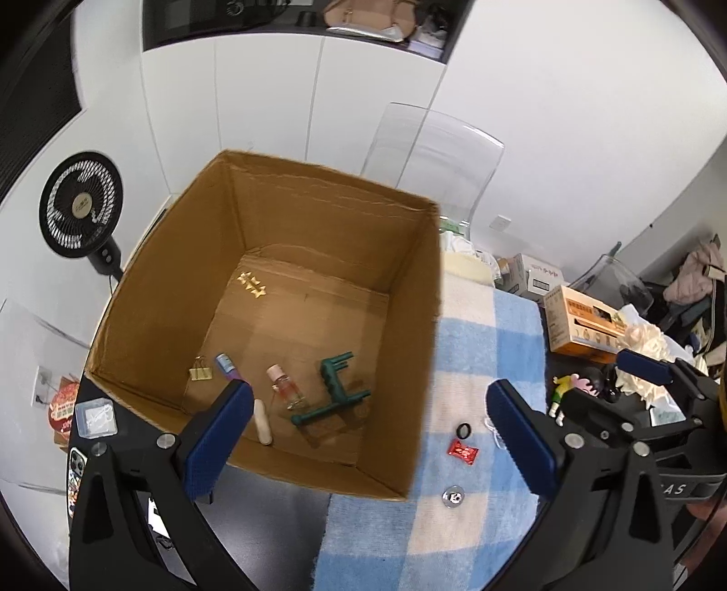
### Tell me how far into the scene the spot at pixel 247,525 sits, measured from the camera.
263 mm.

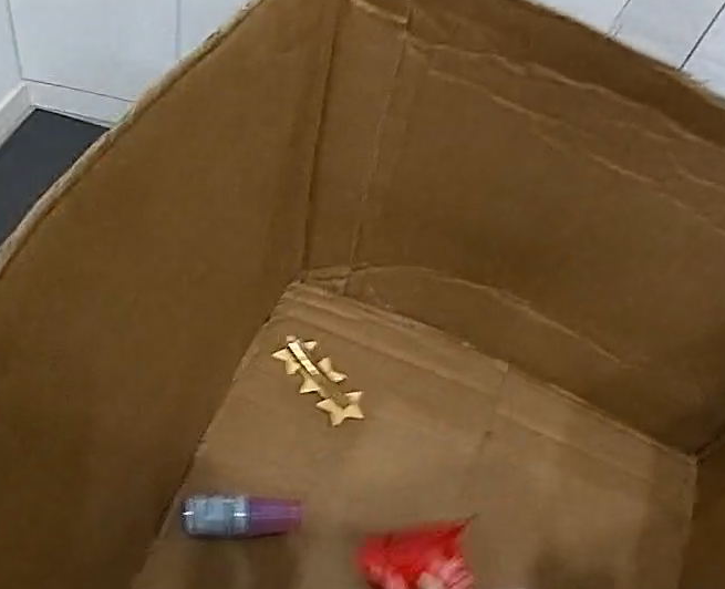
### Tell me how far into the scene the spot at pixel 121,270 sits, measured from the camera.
183 mm.

